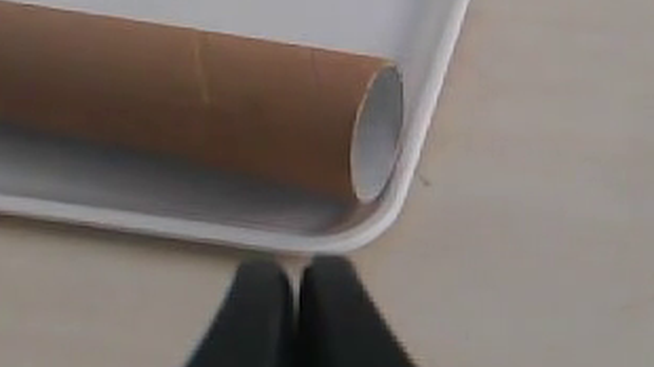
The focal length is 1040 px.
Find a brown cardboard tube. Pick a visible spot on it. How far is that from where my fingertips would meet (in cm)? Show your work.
Where the fingertips would meet: at (297, 331), depth: about 12.0 cm
Brown cardboard tube: at (309, 119), depth: about 35.3 cm
Ahead = object depth - fingertip depth = 35.3 - 12.0 = 23.3 cm
Right of the fingertips: about 0.3 cm
Down from the fingertips: about -1.0 cm
Total distance = sqrt(ahead^2 + right^2 + down^2) = sqrt(23.3^2 + 0.3^2 + (-1.0)^2) = 23.3 cm
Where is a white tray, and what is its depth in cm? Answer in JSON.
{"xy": [387, 5], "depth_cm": 49.3}
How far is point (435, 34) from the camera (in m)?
0.465
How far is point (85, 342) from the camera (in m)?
0.354
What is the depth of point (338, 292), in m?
0.106
